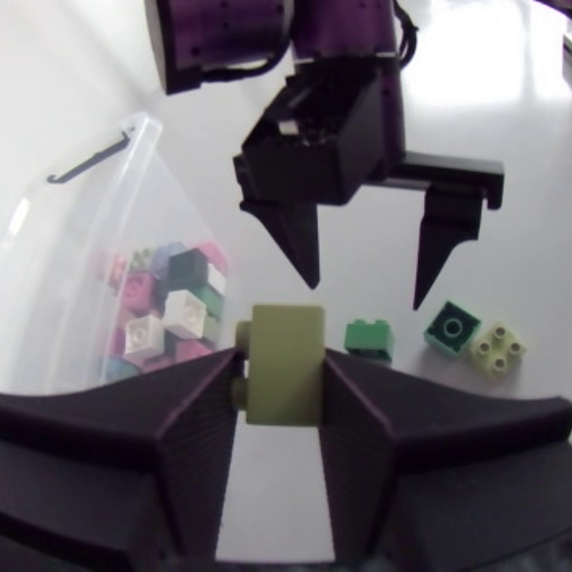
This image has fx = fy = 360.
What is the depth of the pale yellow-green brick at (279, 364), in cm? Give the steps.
Physical span ~ 3.4 cm
Opposite edges: (276, 424), (282, 305)
Apparent span = sqrt((282 - 276)**2 + (424 - 305)**2) = 119 px
Distance from the camera = focal length * physical span / apparent span = 360 * 3.4 / 119 = 10.3 cm
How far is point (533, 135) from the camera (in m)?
0.30
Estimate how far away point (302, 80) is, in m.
0.15
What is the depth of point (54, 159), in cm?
60.3
